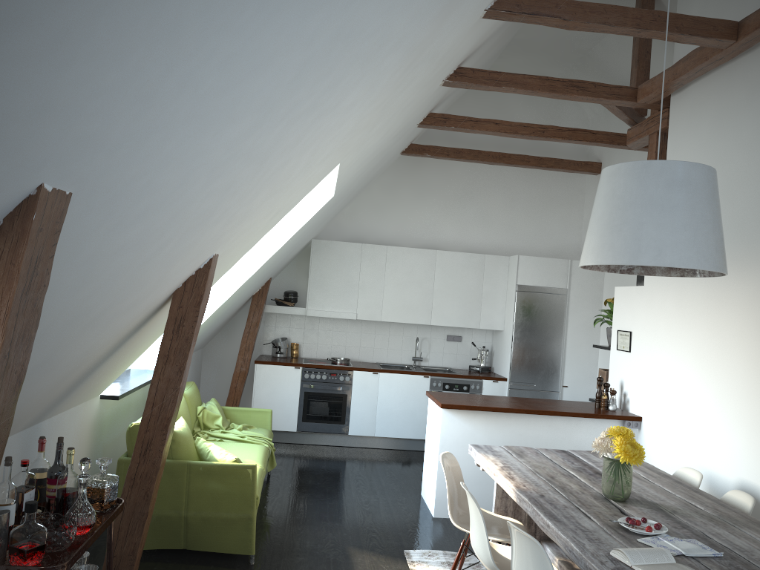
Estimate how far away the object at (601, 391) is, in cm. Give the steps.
Edges: (601, 376), (598, 408)
Physical size ≈ 28.4 cm
Apparent size = √((601 − 598)² + (408 − 376)²) = 32 px
Focal length ≈ 660 px
Depth = focal length × physical size / apparent size = 660 × 28.4 / 32 = 585.8 cm
